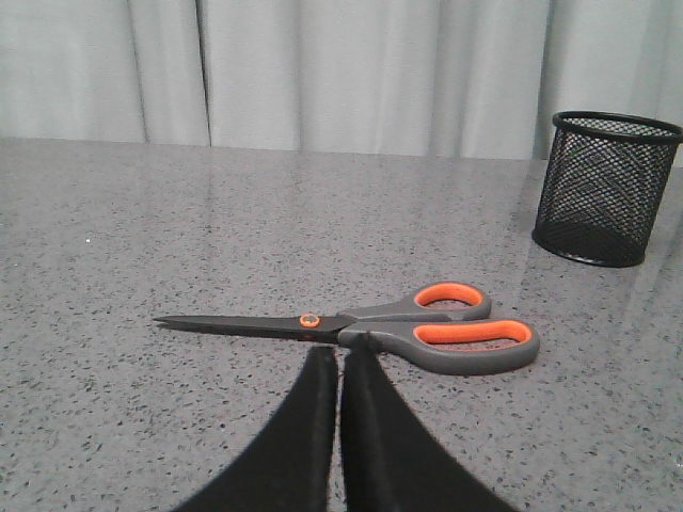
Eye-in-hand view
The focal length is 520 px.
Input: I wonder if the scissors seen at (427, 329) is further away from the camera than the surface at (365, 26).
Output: No.
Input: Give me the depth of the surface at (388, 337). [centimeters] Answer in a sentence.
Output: In this image, the depth of the surface at (388, 337) is roughly 27.0 centimeters.
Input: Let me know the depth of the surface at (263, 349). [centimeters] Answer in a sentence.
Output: The surface at (263, 349) appears at a camera distance of 26.9 centimeters.
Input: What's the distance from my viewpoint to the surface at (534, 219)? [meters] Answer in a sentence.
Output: The distance between the lens and the surface at (534, 219) is 0.464 meters.
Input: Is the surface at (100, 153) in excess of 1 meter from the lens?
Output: No.
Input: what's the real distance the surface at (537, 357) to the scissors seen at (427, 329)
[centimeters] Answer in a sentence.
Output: From the surface at (537, 357) to the scissors seen at (427, 329) it is 5.9 centimeters.
